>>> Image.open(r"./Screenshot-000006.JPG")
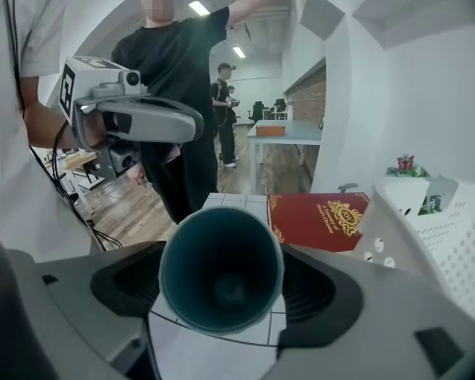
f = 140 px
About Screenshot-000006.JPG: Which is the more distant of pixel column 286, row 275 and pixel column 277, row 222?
pixel column 277, row 222
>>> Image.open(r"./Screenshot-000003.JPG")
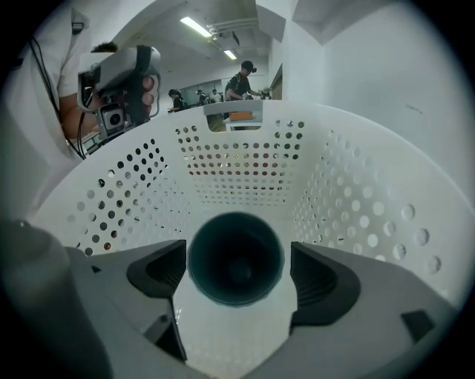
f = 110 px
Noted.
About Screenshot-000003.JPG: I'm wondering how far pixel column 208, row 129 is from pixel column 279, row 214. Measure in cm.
24.0
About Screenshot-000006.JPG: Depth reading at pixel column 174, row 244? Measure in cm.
8.3
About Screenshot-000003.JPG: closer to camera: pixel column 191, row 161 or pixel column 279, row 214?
pixel column 191, row 161
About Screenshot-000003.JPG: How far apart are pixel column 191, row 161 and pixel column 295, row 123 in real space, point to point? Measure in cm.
18.7
